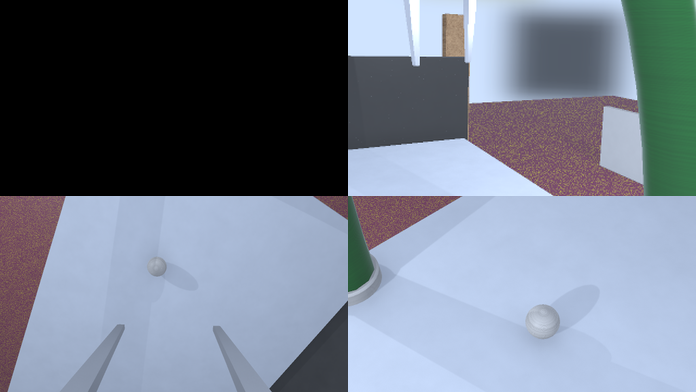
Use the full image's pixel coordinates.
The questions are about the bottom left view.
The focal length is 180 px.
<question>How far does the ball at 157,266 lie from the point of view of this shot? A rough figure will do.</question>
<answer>366 millimeters.</answer>
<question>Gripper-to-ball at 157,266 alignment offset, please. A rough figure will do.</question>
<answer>27 millimeters to the left, 14 millimeters up.</answer>
